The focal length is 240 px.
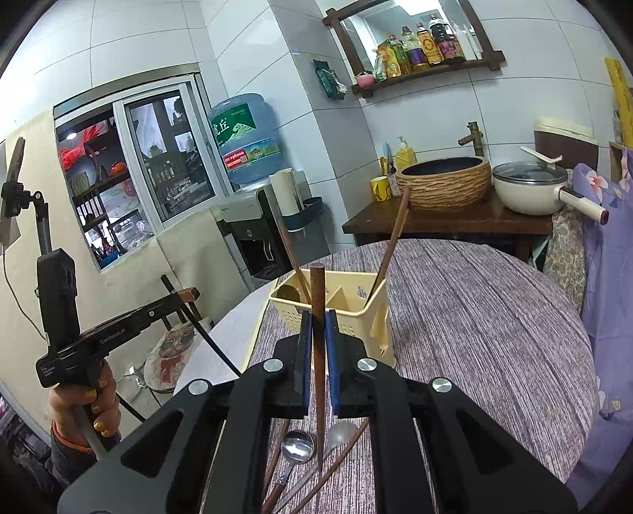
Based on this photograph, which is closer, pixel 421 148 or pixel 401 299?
pixel 401 299

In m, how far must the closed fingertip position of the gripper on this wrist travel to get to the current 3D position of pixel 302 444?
0.218

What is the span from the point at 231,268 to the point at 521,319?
1.144 meters

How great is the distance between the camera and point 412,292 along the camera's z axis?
45.5 centimetres

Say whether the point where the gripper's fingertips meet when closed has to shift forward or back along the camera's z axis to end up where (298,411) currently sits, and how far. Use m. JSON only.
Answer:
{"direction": "back", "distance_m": 0.065}

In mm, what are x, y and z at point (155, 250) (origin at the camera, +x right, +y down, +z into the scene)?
(-683, -21, 868)

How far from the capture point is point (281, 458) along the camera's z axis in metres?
0.229

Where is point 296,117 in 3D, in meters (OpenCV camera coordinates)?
(-0.084, -0.571, 0.890)

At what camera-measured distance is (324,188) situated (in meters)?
1.004

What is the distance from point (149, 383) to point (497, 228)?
3.907 feet

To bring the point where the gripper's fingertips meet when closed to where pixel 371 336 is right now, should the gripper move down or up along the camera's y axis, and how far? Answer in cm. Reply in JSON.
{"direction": "down", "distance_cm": 5.1}

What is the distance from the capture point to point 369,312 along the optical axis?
23.4 cm

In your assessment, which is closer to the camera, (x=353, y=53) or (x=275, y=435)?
(x=275, y=435)

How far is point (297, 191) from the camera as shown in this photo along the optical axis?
0.877 metres

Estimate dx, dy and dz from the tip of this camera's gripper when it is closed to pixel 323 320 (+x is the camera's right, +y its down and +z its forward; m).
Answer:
(0.002, -0.005, -0.014)

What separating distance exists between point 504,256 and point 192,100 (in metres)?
1.393

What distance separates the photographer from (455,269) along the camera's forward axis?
1.520 feet

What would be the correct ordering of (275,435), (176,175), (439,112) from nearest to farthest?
1. (275,435)
2. (439,112)
3. (176,175)

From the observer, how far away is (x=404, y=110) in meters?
0.954

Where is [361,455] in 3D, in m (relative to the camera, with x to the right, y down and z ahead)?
(0.052, 0.234, 0.209)

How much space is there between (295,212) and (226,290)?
541 millimetres

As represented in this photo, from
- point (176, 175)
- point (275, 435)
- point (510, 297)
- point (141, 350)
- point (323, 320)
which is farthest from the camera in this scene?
point (176, 175)

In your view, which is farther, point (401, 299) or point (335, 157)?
point (335, 157)

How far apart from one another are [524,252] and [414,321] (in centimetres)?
52.8

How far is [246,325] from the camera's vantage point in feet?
1.734

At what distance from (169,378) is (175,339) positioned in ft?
0.685

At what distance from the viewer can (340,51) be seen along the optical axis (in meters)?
0.927
